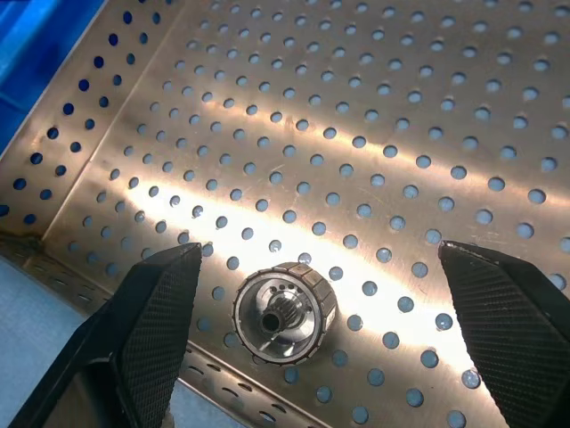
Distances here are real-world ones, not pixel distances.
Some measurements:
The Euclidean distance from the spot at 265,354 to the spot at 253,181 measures nine centimetres.
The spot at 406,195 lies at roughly sixteen centimetres from the camera.
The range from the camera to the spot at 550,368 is six centimetres.
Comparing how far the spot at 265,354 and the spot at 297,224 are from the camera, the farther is the spot at 297,224.
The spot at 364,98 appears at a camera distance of eighteen centimetres.
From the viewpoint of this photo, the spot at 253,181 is eighteen centimetres away.
